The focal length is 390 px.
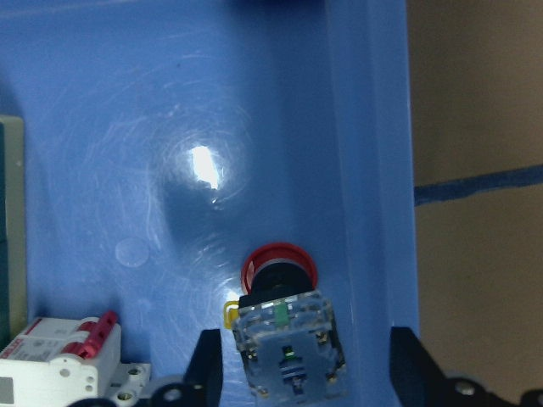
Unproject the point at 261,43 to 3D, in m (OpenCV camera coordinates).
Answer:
(-0.005, -0.071, 0.173)

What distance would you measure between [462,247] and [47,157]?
21.0 cm

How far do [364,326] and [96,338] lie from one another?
12.9cm

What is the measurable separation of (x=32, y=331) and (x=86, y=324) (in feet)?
0.079

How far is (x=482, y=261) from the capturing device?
21.2 centimetres

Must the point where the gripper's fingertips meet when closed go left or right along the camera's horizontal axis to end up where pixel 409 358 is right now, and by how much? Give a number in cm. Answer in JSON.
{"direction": "right", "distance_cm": 3.1}

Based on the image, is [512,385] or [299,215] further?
[512,385]

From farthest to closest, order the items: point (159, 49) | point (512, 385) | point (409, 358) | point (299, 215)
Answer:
point (512, 385) > point (299, 215) > point (159, 49) > point (409, 358)

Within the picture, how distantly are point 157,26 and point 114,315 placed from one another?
5.49 inches

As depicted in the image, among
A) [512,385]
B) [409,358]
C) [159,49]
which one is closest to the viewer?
[409,358]

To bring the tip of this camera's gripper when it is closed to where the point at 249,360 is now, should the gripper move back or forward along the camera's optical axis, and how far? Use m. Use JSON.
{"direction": "back", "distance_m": 0.030}

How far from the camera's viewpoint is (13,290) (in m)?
0.184

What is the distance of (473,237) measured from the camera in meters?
0.208

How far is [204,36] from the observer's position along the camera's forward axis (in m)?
0.171

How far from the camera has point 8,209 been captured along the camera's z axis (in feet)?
0.571

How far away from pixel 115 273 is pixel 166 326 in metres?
0.038

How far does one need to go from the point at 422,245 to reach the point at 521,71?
3.78 inches

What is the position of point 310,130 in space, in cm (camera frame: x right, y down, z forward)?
(1.7, -3.5, 18.3)

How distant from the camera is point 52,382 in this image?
173mm

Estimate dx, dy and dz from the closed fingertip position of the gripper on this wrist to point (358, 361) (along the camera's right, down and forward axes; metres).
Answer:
(0.033, 0.027, 0.053)

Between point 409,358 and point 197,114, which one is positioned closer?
point 409,358

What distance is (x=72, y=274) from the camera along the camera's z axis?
0.194 meters

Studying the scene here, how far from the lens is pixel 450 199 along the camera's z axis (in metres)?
0.201

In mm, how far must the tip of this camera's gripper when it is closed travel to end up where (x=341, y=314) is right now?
53

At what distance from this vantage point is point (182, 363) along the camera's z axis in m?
0.211

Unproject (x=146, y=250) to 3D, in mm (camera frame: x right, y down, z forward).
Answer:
(-63, 22, 194)

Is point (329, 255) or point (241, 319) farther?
point (329, 255)
